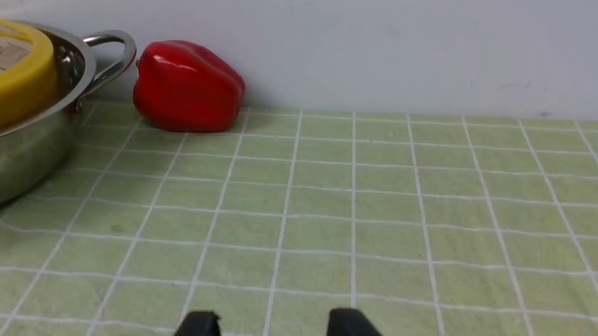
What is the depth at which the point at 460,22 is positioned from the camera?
48.8 centimetres

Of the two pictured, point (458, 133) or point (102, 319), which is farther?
point (458, 133)

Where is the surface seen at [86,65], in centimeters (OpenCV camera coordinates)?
(-14.1, -6.9, 42.1)

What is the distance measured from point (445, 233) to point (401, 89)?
0.548 ft

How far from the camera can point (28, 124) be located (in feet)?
1.159

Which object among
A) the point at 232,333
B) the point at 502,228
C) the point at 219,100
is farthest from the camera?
the point at 219,100

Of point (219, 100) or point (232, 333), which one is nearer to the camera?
point (232, 333)

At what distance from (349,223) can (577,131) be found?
0.714 ft

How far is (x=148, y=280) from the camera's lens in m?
0.336

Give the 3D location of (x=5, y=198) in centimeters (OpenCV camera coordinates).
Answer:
(-17.9, 1.8, 38.0)

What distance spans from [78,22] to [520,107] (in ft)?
1.161

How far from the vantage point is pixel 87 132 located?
48.4cm

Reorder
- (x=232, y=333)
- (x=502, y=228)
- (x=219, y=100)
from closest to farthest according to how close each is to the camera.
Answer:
(x=232, y=333) < (x=502, y=228) < (x=219, y=100)

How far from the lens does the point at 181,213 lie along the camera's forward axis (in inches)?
15.51

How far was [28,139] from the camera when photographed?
0.363 m

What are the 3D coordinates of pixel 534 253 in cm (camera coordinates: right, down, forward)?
(13.0, 4.7, 37.1)

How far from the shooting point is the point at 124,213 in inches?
15.38

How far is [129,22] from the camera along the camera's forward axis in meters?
0.504

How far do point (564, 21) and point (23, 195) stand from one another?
0.393 metres

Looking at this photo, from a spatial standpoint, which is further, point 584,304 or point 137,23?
point 137,23

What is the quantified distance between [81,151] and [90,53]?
7.1 cm

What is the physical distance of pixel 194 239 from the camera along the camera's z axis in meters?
0.371

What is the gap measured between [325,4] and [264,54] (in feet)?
0.202
